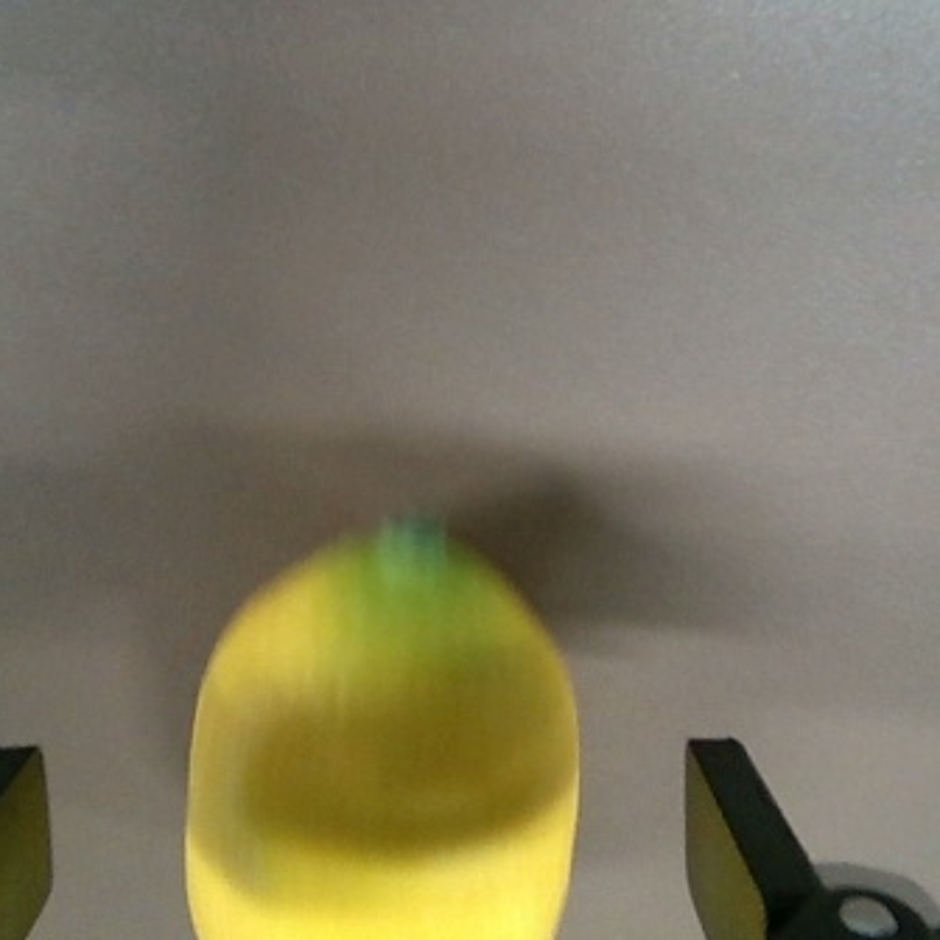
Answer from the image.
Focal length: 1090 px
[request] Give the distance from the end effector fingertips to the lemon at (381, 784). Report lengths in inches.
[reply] Estimated at 1.0in.
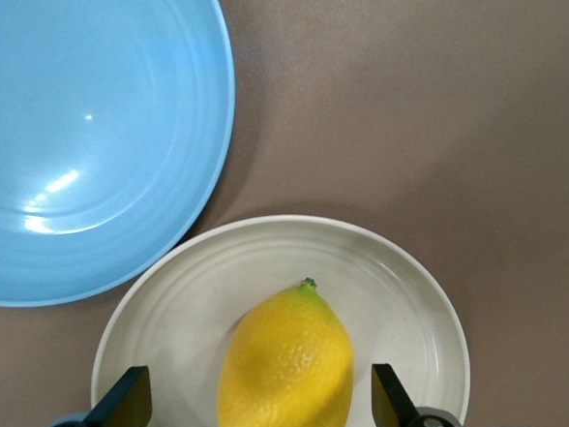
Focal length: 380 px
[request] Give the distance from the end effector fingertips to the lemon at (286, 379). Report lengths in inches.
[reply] Estimated at 0.6in.
